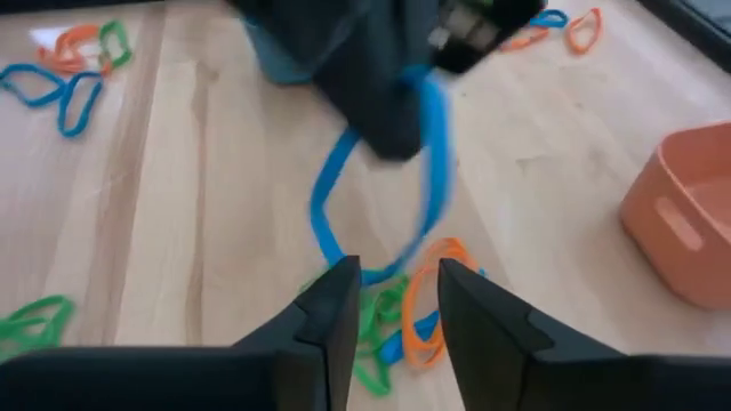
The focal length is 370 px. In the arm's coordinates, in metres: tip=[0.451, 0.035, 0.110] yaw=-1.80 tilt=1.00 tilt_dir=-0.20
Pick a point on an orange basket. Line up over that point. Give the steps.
Orange basket: at (676, 204)
Going straight down, the gripper lands at: (396, 363)
Offset right in the picture ≈ 0.159 m
Offset up in the picture ≈ 0.072 m
Picture right, in the arm's axes = (cos(yaw), sin(yaw)) = (cos(-1.80), sin(-1.80)) = (-0.227, -0.974)
Picture up, in the arm's axes = (-sin(yaw), cos(yaw)) = (0.974, -0.227)
Move = offset right × picture right + offset up × picture up = 0.159 × (-0.227, -0.974) + 0.072 × (0.974, -0.227) = (0.034, -0.171) m
Target = tip + move = (0.451, 0.035) + (0.034, -0.171) = (0.485, -0.136) m
Distance to move = √(0.034² + (-0.171)²) = 0.174 m
Lined up before the move (within 0.02 m)? 0.174 ≥ 0.02, so no
